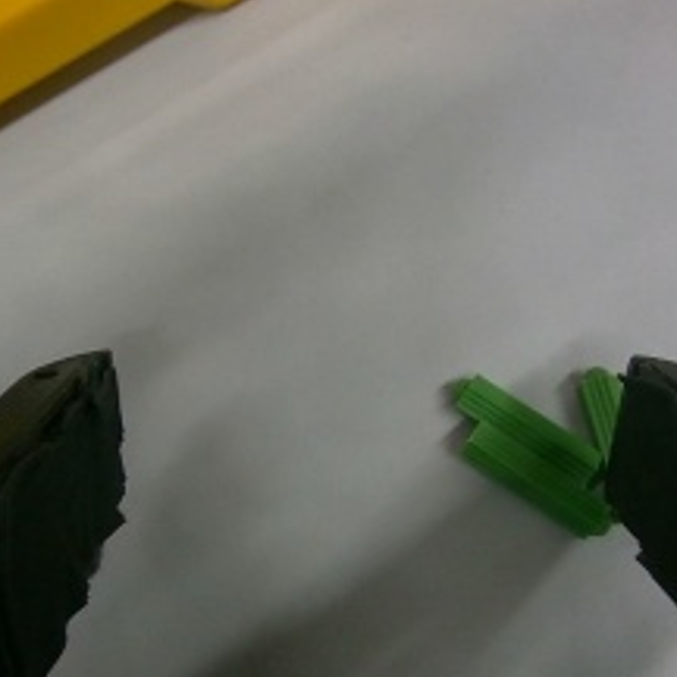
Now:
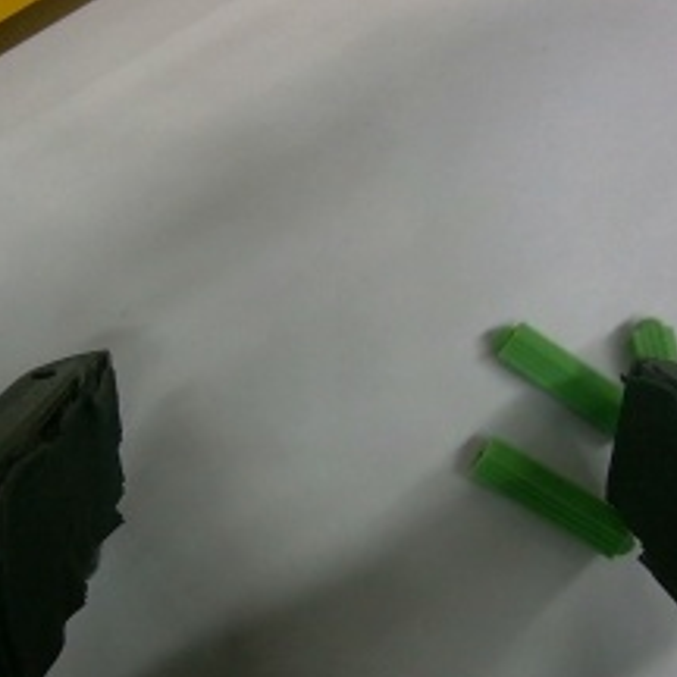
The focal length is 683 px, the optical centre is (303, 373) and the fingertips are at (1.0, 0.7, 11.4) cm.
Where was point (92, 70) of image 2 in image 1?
[83, 143]
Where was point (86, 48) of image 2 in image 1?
[77, 124]
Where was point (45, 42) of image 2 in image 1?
[41, 118]
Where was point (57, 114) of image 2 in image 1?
[49, 185]
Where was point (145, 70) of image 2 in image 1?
[136, 141]
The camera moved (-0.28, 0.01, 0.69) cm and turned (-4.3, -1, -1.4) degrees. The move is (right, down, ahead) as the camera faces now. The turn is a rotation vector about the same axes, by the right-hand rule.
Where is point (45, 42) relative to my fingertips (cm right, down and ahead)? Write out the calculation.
In image 1: (41, 118)
Lens distortion: small, but the shift is too small to rely on once the turn is undone
Depth ≈ 12.1 cm
Right of the camera = (x - centre x) × depth / focal length = (45 - 303) × 12.1 / 683 = -4.6 cm
Down from the camera = (y - centre y) × depth / focal length = (42 - 373) × 12.1 / 683 = -5.9 cm
Offset = (right, down, depth) - fingertips = (-4.6, -5.9, 12.1) - (1.0, 0.7, 11.4) = (-5.6, -6.6, 0.7) cm
Would the fingertips close on that exact spot? no
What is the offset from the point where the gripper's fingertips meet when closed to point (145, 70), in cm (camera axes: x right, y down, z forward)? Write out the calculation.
In image 1: (136, 141)
Lens distortion: small
Corrected for the turn = (136, 141) rotated by (4.3, 1, 1.4) degrees = (150, 79)
Shift in y = 79 - 70 = 9 px, too small to triangulate
Depth ≈ 12.0 cm
Right of the camera = (x - centre x) × depth / focal length = (145 - 303) × 12.0 / 683 = -2.8 cm
Down from the camera = (y - centre y) × depth / focal length = (70 - 373) × 12.0 / 683 = -5.3 cm
Offset = (right, down, depth) - fingertips = (-2.8, -5.3, 12.0) - (1.0, 0.7, 11.4) = (-3.8, -6.0, 0.6) cm
Would the fingertips close on that exact spot? no
